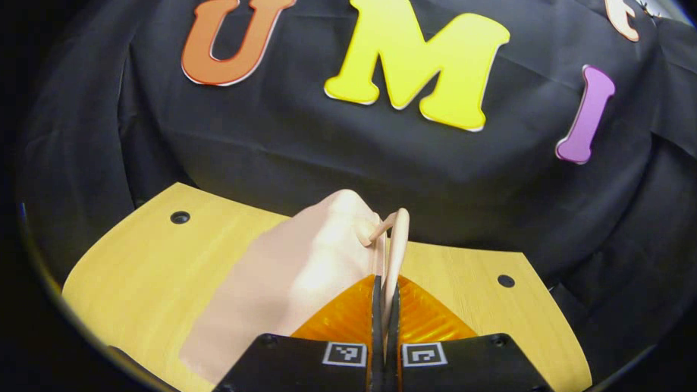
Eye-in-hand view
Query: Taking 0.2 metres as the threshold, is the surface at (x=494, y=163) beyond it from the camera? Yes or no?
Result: yes
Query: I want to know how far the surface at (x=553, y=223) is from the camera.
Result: approx. 0.505 metres
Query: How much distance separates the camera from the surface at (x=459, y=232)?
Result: approx. 0.559 metres
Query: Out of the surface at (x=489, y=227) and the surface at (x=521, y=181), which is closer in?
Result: the surface at (x=521, y=181)
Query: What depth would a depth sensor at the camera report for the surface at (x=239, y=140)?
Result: approx. 0.517 metres
